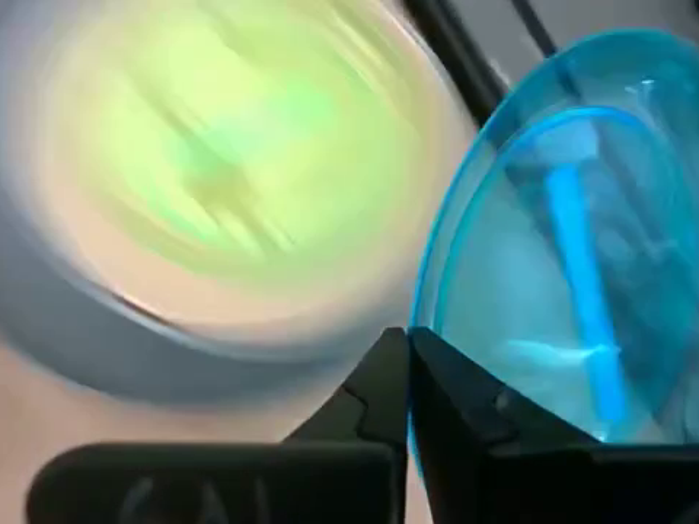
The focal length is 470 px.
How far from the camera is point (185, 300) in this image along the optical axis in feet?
0.589

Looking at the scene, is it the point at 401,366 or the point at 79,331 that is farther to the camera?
the point at 79,331

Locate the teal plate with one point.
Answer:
[606, 249]

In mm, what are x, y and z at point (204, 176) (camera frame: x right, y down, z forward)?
(-64, -37, 209)

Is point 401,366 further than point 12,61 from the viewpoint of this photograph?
No

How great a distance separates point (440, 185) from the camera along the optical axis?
0.221 m

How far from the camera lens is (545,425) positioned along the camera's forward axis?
6.1cm

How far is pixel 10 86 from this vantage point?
22.0 cm

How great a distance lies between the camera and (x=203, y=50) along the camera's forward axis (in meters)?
0.222

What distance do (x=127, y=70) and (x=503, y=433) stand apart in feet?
0.718

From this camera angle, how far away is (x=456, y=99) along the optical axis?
1.016 feet

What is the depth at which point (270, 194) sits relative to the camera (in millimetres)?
213

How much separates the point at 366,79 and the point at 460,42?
105 mm

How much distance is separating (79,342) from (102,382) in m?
0.021

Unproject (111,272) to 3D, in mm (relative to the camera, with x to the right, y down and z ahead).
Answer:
(-88, 4, 176)

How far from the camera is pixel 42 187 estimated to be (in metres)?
0.181

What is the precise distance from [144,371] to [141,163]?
0.094 meters

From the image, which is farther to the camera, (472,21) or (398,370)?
(472,21)
